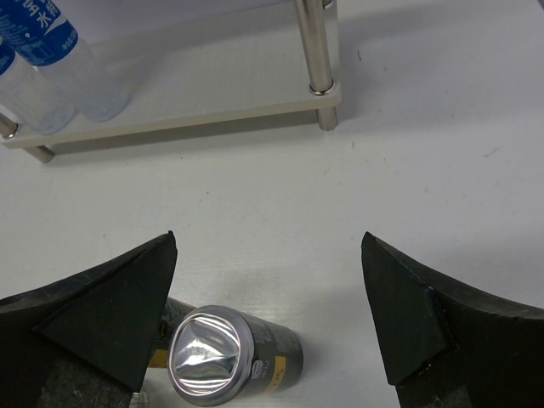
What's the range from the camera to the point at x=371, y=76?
18.0 inches
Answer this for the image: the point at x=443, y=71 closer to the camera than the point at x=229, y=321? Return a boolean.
False
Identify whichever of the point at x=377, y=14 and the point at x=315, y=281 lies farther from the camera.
The point at x=377, y=14
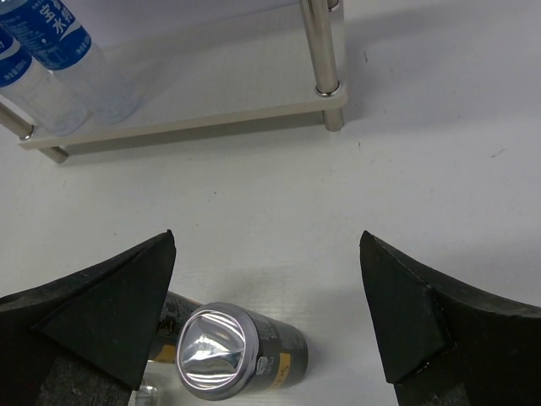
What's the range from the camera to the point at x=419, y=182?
14.6 inches
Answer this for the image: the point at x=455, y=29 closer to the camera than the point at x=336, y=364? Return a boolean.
False
